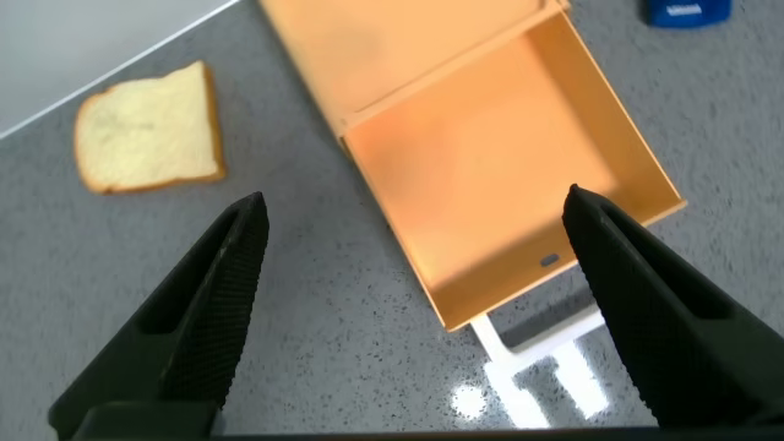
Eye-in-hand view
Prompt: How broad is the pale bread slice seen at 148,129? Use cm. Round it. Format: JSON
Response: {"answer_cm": 14}

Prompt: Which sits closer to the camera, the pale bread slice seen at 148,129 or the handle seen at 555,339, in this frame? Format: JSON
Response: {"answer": "handle"}

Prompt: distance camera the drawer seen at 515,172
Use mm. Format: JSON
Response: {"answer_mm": 351}

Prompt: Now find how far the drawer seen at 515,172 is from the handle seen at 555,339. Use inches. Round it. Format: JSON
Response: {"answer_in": 6}

